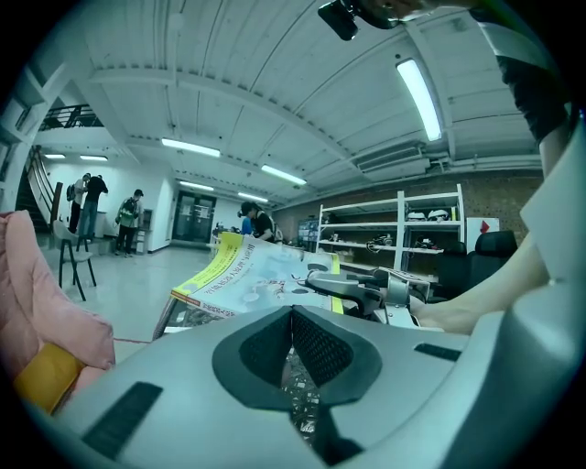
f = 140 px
Query: Using depth, how far is the point at (270, 286) from the point at (347, 249)? Answer in feet.
Result: The distance is about 11.3 feet.
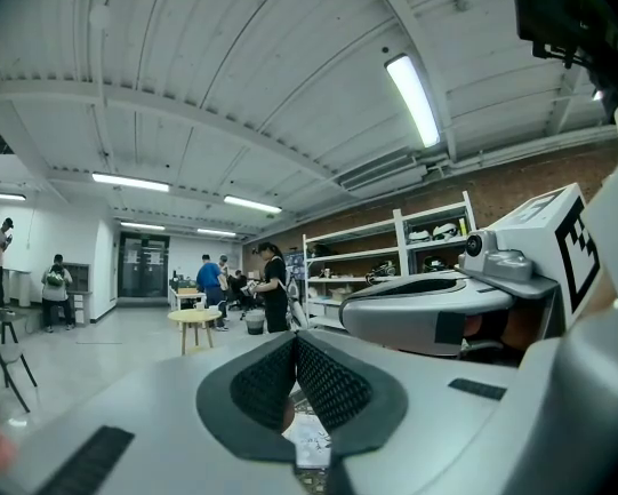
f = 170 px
Query: Using depth, how far is the point at (394, 197) from the point at (414, 199)? Answer in feet.
Result: The distance is about 1.2 feet.
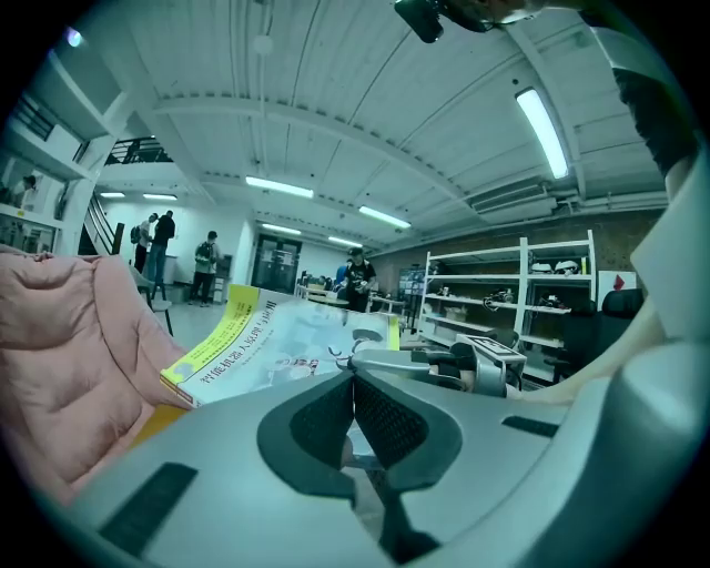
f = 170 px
Query: Using depth, how far is the point at (342, 224) from the point at (499, 297)? Answer in feet.
Result: The distance is about 14.6 feet.
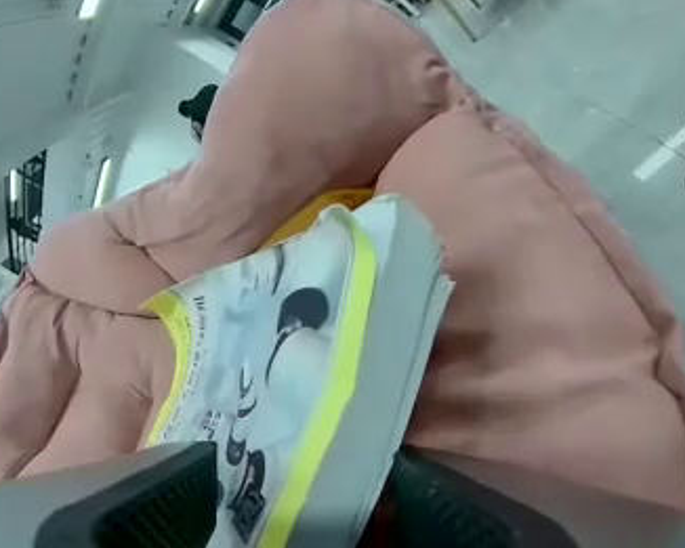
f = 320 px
Query: Using depth, how far is the point at (162, 64) from the point at (354, 9)? Answer in feet.
Result: The distance is about 16.5 feet.
